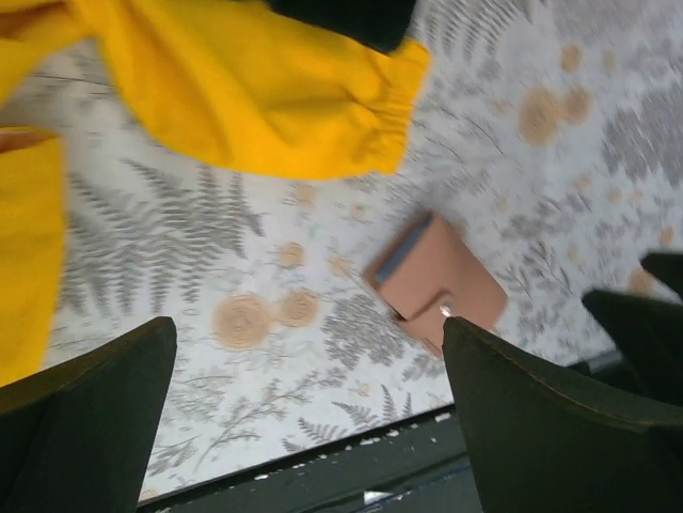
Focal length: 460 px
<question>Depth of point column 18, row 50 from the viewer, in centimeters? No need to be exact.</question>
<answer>That's 20 cm.</answer>
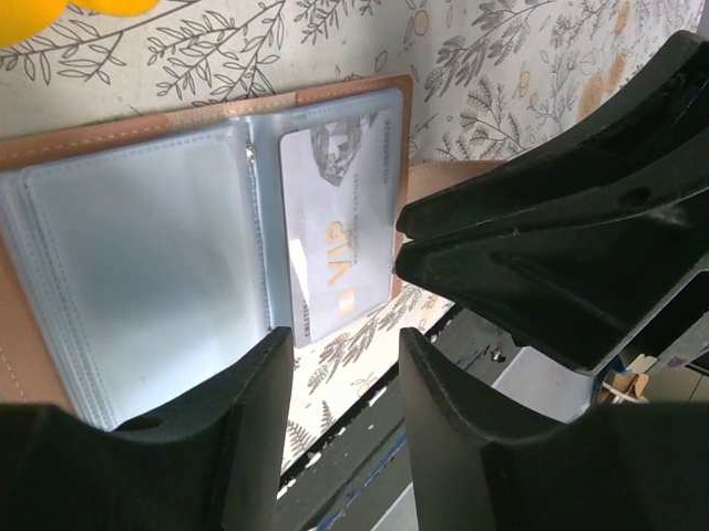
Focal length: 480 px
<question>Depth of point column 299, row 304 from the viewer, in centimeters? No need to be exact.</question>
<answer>That's 18 cm.</answer>
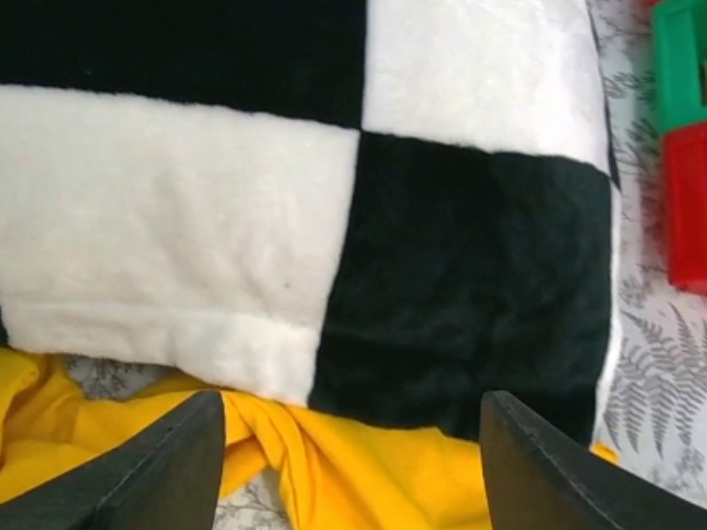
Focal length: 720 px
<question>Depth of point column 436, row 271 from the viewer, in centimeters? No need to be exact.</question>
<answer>That's 32 cm.</answer>
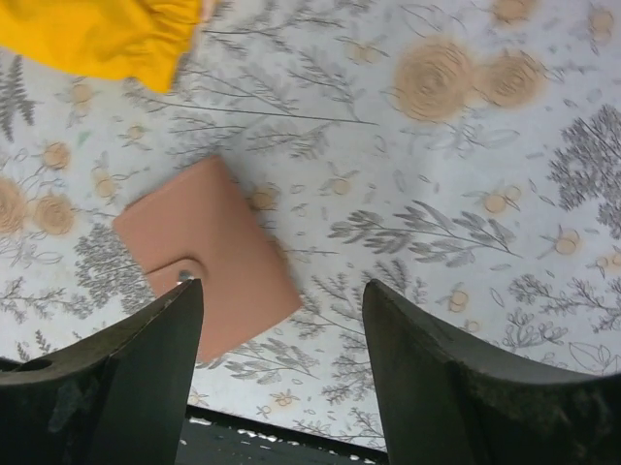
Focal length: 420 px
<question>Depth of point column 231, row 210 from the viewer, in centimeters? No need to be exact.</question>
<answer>That's 24 cm.</answer>
